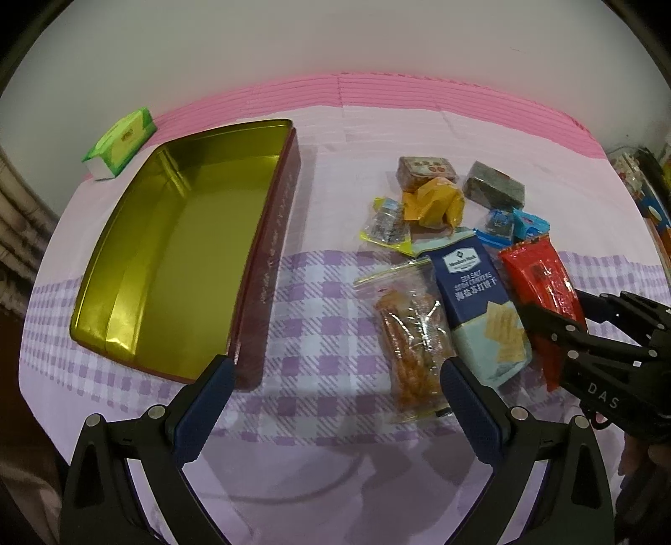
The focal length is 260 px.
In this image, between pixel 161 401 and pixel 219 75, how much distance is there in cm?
51.9

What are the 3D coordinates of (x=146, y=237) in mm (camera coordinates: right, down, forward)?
(-194, -46, 212)

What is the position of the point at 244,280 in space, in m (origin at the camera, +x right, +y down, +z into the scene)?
(-0.053, -0.001, 0.144)

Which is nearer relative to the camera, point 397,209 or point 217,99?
point 397,209

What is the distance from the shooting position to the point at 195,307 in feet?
0.620

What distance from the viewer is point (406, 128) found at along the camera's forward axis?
27.4 cm

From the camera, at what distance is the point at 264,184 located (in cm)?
23.7

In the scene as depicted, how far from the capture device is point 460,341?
15.8cm

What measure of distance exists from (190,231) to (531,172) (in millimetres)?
397

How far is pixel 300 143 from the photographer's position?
264mm

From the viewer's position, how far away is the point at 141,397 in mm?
145

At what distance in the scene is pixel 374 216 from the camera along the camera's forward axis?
0.663 feet

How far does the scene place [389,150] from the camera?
0.252 meters

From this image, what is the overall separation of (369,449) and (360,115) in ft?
1.178

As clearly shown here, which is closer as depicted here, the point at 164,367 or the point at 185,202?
the point at 164,367

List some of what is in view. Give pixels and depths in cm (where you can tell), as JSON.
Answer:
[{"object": "green tissue pack", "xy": [122, 143]}, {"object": "open maroon toffee tin", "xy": [277, 252], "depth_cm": 19.6}]

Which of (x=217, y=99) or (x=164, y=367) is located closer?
(x=164, y=367)

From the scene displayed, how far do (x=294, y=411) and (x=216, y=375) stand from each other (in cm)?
8.6
